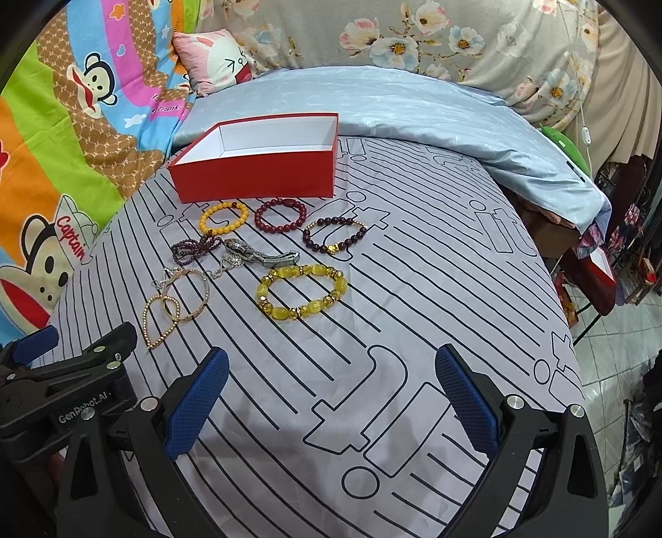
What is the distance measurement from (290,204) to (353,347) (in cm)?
19.2

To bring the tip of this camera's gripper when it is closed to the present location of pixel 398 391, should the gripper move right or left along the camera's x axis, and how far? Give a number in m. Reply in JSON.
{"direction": "right", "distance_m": 0.048}

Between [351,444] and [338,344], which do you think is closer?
[351,444]

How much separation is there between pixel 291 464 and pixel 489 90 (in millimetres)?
1430

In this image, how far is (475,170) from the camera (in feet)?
1.304

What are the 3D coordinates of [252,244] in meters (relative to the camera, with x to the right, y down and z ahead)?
(-0.087, -0.037, 0.269)

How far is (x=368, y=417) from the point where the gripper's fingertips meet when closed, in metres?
0.075

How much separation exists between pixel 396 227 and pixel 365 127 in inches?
11.04

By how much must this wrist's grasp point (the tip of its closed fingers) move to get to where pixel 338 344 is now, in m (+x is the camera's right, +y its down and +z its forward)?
(0.004, 0.016, 0.071)

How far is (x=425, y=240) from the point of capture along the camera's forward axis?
0.889ft

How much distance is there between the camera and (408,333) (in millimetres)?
204

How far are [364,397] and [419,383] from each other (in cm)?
4.4

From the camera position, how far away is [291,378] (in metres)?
0.183

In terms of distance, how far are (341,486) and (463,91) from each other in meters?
1.349

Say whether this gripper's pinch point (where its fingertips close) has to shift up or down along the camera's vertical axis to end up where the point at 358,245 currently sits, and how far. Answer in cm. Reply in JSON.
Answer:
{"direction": "up", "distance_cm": 7.1}

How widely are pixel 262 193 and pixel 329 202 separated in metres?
0.089

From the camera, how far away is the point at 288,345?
0.655 ft

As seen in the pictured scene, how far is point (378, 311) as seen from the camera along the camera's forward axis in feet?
0.716

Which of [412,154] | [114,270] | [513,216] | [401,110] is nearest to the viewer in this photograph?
[114,270]

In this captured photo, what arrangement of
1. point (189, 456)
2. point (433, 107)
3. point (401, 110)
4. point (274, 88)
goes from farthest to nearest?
point (274, 88), point (433, 107), point (401, 110), point (189, 456)

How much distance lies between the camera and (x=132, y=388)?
0.080 meters

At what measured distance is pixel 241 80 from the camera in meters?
0.827

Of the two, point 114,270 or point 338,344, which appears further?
point 114,270

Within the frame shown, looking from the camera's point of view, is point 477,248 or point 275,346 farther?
point 477,248

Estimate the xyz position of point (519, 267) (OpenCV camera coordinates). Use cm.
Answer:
(22.2, -1.4, 24.7)

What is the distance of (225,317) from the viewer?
0.215 m

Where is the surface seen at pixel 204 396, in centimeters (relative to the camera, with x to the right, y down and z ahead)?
(-5.0, 4.5, 8.3)
